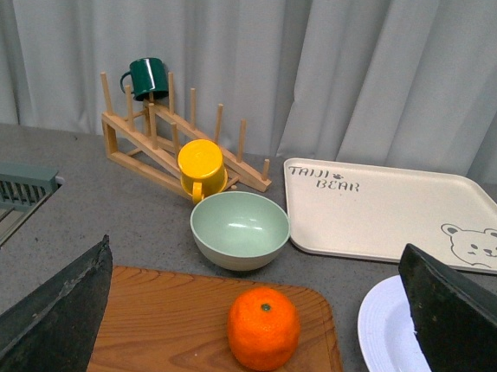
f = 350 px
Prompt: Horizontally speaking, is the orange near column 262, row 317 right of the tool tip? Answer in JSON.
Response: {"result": true}

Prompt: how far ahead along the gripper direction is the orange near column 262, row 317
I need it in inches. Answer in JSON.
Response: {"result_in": 5.6}

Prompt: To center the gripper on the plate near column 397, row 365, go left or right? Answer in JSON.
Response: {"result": "right"}

